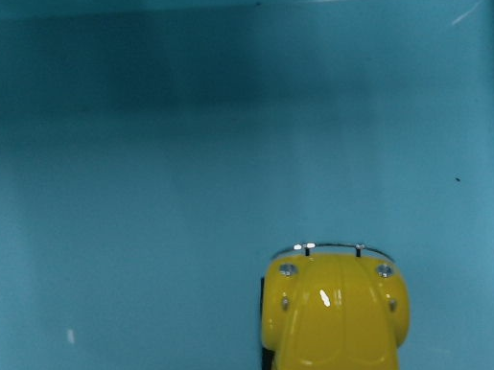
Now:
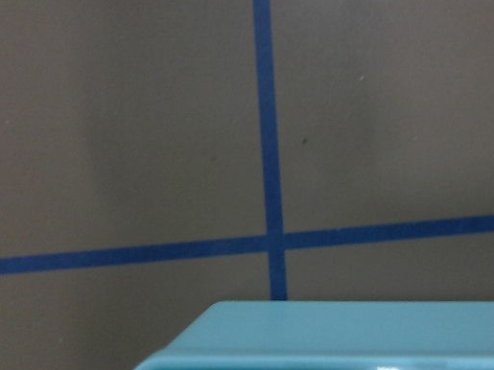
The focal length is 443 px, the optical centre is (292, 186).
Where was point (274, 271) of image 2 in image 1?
out of view
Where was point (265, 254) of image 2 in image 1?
out of view
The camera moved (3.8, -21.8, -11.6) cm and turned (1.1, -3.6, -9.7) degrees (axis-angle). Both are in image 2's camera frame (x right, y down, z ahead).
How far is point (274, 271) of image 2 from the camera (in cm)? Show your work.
In image 1: out of view, so can't triangulate
Depth by eye ≈ 28.9 cm
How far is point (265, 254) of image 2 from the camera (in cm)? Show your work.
In image 1: out of view, so can't triangulate
Depth by eye ≈ 28.8 cm
